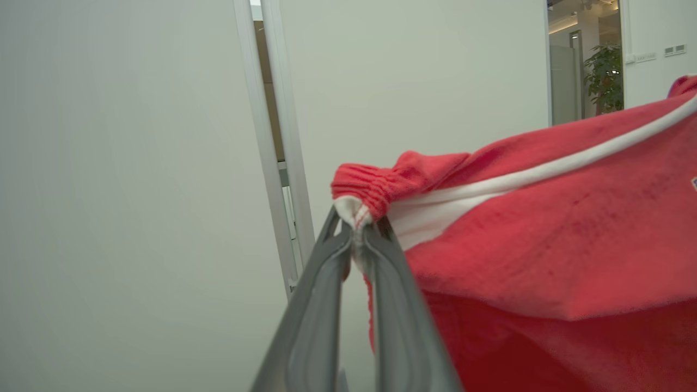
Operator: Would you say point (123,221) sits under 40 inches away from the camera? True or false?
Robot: true
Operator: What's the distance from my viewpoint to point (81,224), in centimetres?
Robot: around 42.7 centimetres
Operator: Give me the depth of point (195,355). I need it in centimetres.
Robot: around 51.5 centimetres
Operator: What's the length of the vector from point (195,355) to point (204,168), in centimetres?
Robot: around 37.6 centimetres
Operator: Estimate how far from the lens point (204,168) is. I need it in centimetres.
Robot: around 50.0 centimetres
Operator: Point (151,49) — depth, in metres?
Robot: around 0.413 metres
